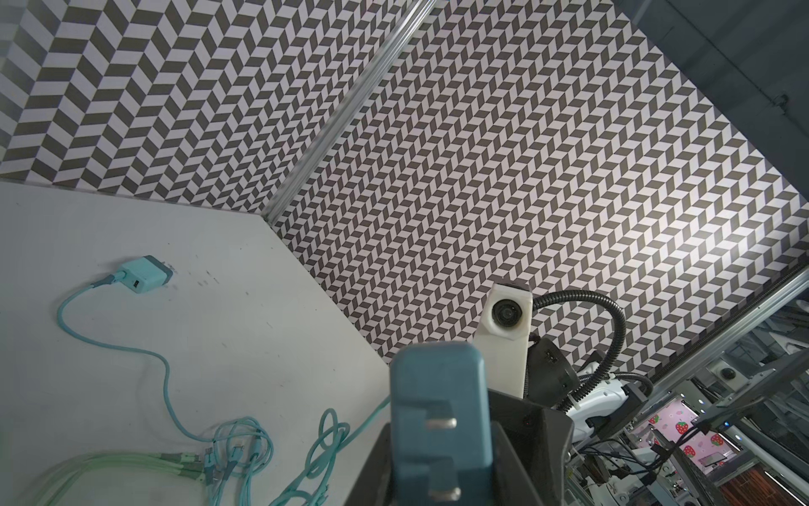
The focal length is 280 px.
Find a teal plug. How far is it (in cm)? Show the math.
Position in the image: (147, 275)
Edges: (140, 258), (150, 289)
Span in pixels = sqrt((150 - 140)^2 + (289 - 258)^2) = 33 px
Actual span: about 4.9 cm
Distance from the camera = focal length * actual span / span in pixels = 280 * 4.9 / 33 = 41.6 cm
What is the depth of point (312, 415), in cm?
48.3
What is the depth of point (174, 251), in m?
0.497
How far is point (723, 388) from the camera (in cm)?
63.3
